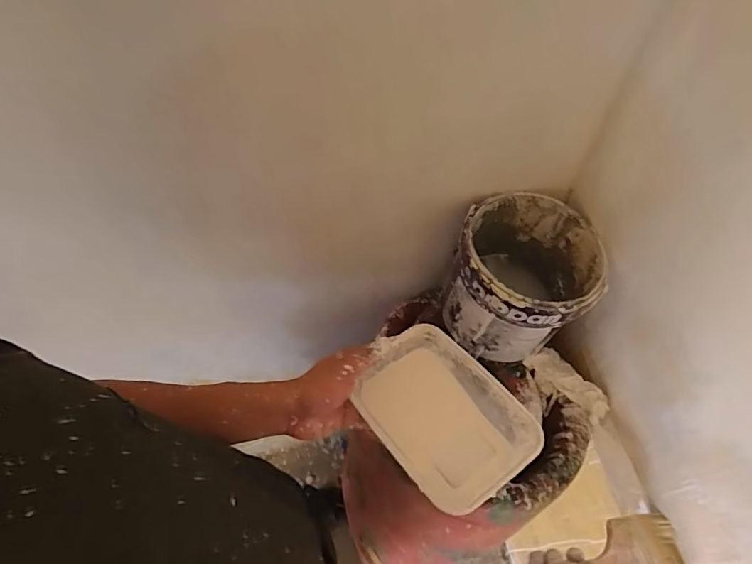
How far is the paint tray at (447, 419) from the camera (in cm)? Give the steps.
Edges: (371, 345), (508, 483)
Actual span ≈ 18.8 cm
Apparent span = √((508 − 371)² + (483 − 345)²) = 194 px
Focal length ≈ 460 px
Distance from the camera = focal length × actual span ÷ apparent span = 460 × 18.8 ÷ 194 = 44.6 cm
